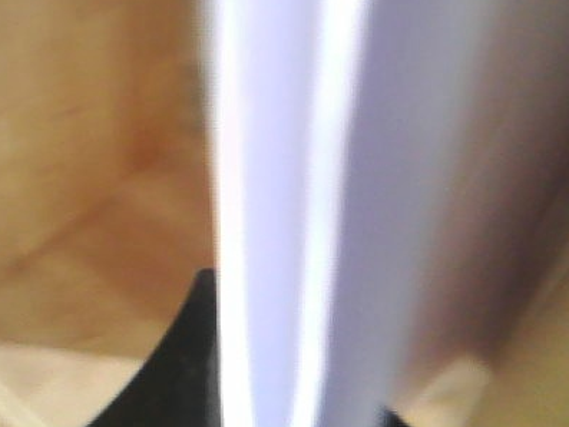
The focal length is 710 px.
Input: Do you think the spot at pixel (293,325) or the spot at pixel (112,411) is closer to the camera?
A. the spot at pixel (112,411)
B. the spot at pixel (293,325)
Output: A. the spot at pixel (112,411)
Input: From this vantage point, how far off is the spot at pixel (295,337)?
A. 18.3 centimetres
B. 9.5 centimetres
Output: B. 9.5 centimetres
Input: How far off is the spot at pixel (16,341) from whoever took this picture?
A. 78.5 centimetres
B. 32.0 centimetres
C. 50.1 centimetres
Output: C. 50.1 centimetres
Input: From the viewpoint of this shot, is the spot at pixel (161,356) under 3.8 centimetres away?
A. Yes
B. No
Output: B. No
Input: How far is the spot at pixel (523,27) from where the picture was taken?
A. 18.9 centimetres
B. 36.7 centimetres
C. 71.2 centimetres
Output: A. 18.9 centimetres
Input: Camera-to-spot at pixel (350,333) range?
A. 2.2 centimetres
B. 4.2 centimetres
C. 1.2 centimetres
D. 7.8 centimetres
Output: D. 7.8 centimetres
